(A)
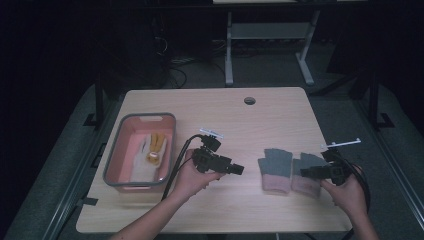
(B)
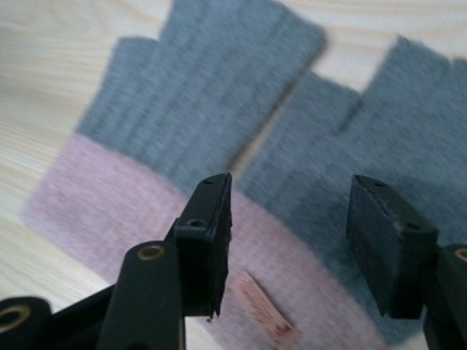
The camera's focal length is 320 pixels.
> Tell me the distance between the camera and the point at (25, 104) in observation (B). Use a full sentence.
Along the camera's viewing axis, the point at (25, 104) in observation (B) is 220 mm out.
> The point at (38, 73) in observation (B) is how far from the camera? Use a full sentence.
The point at (38, 73) in observation (B) appears at a camera distance of 222 mm.
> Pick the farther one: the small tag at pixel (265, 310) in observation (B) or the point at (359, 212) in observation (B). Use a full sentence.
Between the point at (359, 212) in observation (B) and the small tag at pixel (265, 310) in observation (B), the one that lies farther from the camera is the small tag at pixel (265, 310) in observation (B).
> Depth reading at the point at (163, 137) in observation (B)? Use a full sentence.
As far as I can tell, the point at (163, 137) in observation (B) is 158 mm from the camera.
